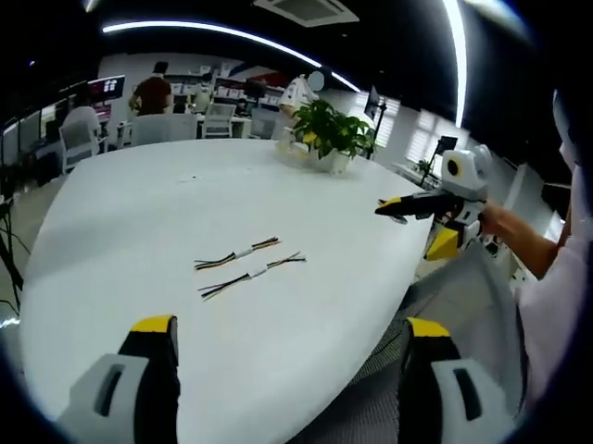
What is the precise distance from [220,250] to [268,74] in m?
6.549

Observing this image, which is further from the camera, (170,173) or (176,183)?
(170,173)

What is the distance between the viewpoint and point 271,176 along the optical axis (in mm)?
653

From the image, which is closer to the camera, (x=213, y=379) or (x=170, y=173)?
(x=213, y=379)

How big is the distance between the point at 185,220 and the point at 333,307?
0.311 m

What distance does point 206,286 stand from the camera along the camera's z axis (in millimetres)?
239

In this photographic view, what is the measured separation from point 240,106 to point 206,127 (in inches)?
89.06

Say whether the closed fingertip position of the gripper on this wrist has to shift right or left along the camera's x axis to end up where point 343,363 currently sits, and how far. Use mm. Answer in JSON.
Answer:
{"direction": "right", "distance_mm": 63}

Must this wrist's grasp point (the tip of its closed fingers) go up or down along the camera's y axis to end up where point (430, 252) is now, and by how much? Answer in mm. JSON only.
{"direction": "up", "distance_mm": 23}

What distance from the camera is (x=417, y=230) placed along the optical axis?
1.942ft

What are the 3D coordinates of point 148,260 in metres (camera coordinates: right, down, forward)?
(-0.225, 0.051, 0.237)

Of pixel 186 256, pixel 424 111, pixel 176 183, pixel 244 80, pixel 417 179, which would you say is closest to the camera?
pixel 186 256

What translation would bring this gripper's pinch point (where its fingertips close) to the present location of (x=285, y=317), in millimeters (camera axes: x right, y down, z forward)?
(-7, 67, 108)

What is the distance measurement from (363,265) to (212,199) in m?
0.368

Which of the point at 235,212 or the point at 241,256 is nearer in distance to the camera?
the point at 241,256

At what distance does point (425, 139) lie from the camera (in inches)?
156.46

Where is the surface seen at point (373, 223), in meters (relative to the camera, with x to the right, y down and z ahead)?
(0.238, -0.012, 0.540)

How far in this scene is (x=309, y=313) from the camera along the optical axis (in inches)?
9.70

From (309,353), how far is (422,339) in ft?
0.553

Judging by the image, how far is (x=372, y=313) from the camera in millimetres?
265

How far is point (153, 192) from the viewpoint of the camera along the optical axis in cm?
39.3

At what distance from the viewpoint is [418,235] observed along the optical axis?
0.559 m

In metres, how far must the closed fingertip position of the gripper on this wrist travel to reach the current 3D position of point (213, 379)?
0.133

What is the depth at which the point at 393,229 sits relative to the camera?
53.8 centimetres

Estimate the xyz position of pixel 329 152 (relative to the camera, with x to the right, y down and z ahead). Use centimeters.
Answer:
(15.5, -32.3, 78.0)

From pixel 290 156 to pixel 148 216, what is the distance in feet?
2.181

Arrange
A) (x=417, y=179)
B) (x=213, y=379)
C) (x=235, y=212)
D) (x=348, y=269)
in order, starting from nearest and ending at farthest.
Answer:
(x=213, y=379) < (x=348, y=269) < (x=235, y=212) < (x=417, y=179)
